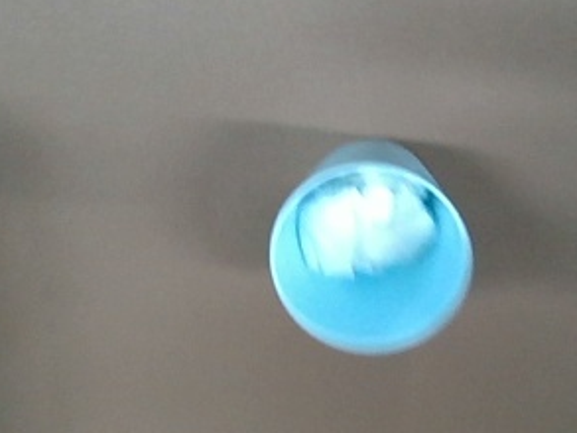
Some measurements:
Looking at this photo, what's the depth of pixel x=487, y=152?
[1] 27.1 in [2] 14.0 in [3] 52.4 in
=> 2
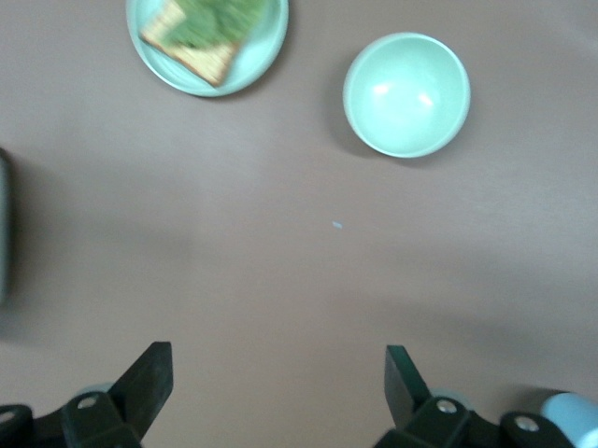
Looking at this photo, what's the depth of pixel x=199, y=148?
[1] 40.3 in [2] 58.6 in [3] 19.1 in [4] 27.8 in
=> 3
